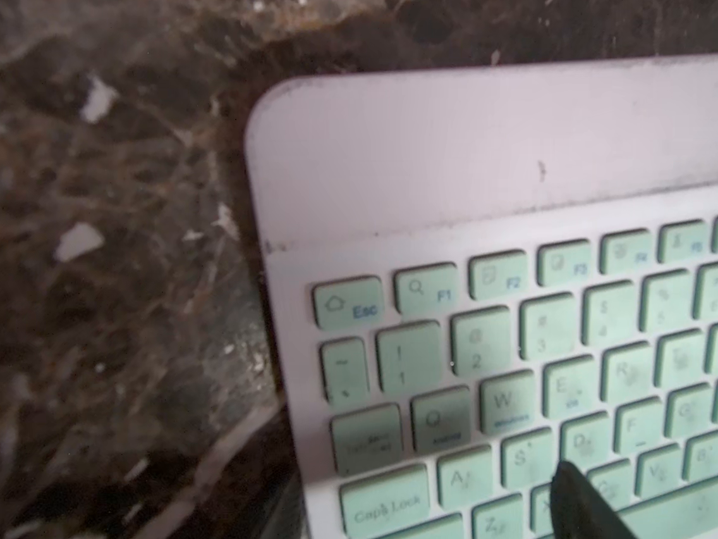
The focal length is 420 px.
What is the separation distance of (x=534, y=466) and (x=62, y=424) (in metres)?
0.092

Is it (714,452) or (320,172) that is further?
(714,452)

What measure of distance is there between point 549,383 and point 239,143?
80mm

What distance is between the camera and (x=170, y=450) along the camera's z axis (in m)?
0.086

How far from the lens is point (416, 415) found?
8.8 centimetres

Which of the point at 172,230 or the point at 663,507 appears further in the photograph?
the point at 663,507

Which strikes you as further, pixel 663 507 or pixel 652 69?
pixel 663 507

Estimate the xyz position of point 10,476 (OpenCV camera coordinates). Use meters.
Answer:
(-0.052, 0.029, 0.075)

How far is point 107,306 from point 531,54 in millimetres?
112

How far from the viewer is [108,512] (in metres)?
0.083

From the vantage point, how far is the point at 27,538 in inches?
3.07

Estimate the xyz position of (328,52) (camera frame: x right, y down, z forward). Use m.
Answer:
(-0.005, -0.040, 0.084)

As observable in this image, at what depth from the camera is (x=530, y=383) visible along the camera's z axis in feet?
0.302

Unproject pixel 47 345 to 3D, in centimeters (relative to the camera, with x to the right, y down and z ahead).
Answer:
(-4.6, 1.0, 7.4)

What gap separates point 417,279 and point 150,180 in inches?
1.89

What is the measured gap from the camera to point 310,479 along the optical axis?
0.290 feet

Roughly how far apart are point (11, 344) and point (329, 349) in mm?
47

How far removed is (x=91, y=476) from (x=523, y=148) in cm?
9.4

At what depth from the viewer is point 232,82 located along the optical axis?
0.254 feet

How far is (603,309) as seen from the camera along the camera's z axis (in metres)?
0.092

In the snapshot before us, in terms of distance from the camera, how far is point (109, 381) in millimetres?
79
